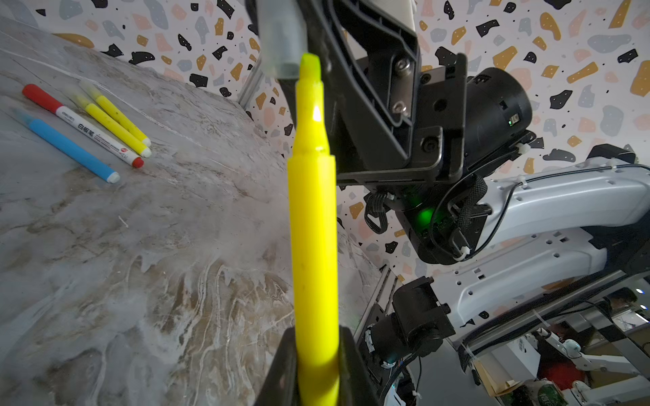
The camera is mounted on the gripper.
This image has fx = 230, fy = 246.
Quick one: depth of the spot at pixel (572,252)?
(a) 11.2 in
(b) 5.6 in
a
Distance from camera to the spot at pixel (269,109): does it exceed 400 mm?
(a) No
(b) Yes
b
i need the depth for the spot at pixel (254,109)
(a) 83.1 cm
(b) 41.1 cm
a
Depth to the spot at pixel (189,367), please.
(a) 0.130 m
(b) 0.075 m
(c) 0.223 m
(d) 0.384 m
c
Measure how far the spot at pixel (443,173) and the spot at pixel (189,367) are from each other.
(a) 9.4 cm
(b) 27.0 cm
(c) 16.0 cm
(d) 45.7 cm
b
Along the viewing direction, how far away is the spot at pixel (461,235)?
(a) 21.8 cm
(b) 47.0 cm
a
